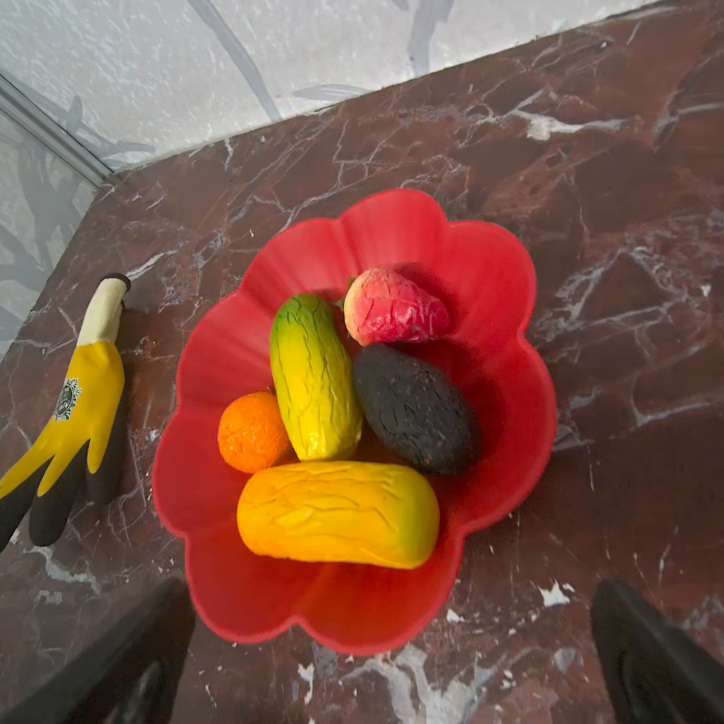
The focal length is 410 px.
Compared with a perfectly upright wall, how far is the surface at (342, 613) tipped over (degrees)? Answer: 39
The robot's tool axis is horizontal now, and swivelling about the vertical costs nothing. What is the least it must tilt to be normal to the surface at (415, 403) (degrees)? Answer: 83
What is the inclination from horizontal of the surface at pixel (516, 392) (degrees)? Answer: 52
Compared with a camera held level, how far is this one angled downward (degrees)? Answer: 52
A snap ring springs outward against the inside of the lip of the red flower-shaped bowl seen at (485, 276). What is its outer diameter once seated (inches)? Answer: 9
